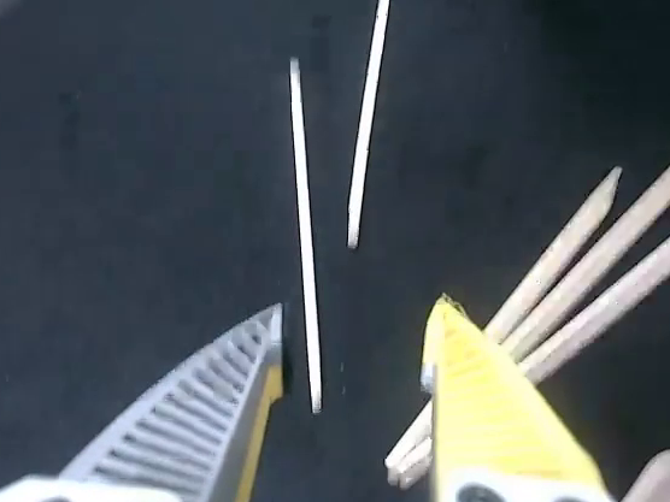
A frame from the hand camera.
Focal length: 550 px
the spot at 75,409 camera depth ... 28.5 centimeters
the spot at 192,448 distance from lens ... 8.7 centimeters
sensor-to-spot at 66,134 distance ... 34.3 centimeters
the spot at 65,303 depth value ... 30.5 centimeters
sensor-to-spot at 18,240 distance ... 31.9 centimeters
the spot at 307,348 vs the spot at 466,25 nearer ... the spot at 307,348
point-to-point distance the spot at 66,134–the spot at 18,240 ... 7.4 centimeters
